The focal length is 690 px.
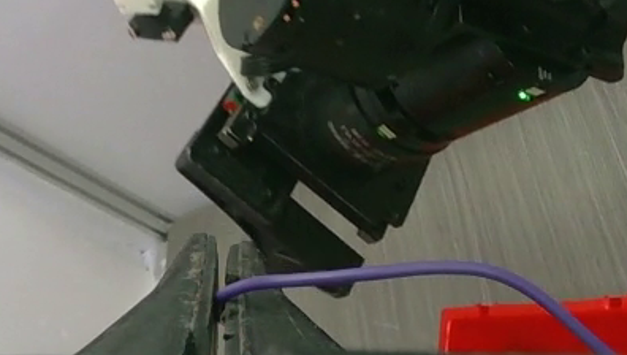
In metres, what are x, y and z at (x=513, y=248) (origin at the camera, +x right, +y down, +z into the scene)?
(0.168, 0.060, 0.611)

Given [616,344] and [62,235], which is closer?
[616,344]

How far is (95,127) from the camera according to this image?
0.792 metres

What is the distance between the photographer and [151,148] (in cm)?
83.2

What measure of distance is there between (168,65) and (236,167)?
0.463 metres

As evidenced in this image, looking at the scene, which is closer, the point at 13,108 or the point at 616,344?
the point at 616,344

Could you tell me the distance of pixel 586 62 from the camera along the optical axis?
231 mm

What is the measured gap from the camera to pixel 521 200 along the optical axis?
2.058ft

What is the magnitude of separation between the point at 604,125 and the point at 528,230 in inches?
4.33

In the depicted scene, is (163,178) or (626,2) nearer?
(626,2)

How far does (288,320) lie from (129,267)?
83.3 centimetres

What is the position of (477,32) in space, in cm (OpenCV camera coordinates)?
(4.9, -4.4, 21.5)

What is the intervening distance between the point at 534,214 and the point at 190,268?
0.536 metres

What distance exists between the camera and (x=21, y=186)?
0.794 meters

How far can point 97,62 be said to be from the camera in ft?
2.330

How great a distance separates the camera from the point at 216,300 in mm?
106

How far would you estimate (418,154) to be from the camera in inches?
10.96
